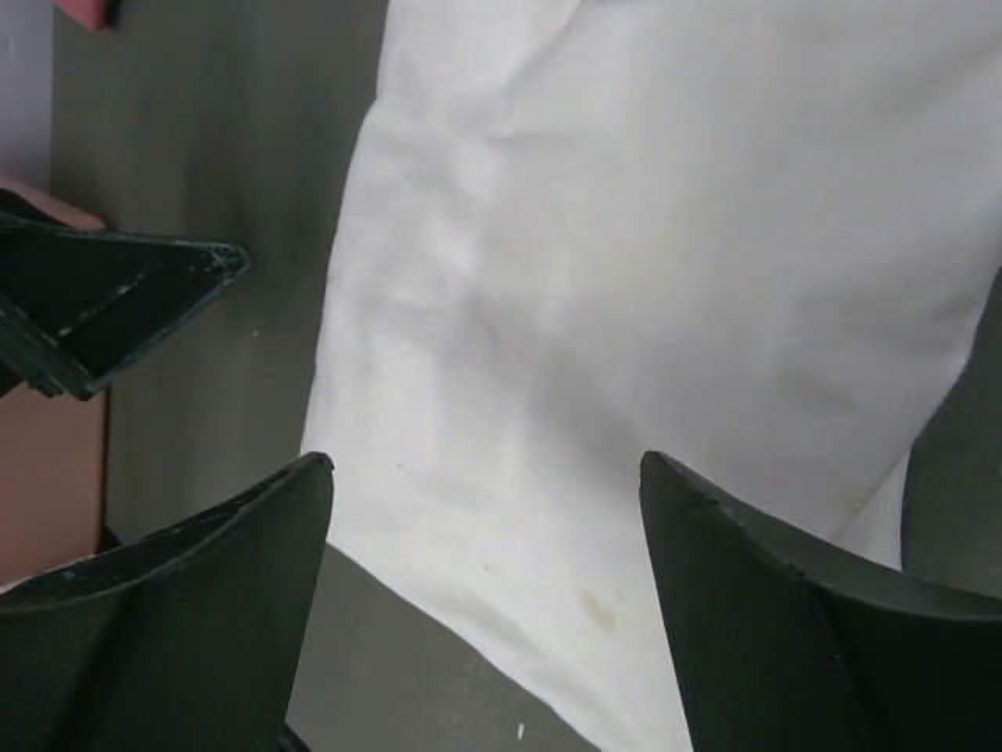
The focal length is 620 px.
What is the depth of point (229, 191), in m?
0.357
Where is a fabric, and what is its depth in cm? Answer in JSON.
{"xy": [683, 227], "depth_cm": 17.4}
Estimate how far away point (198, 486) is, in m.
0.411
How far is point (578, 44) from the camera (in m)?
0.184
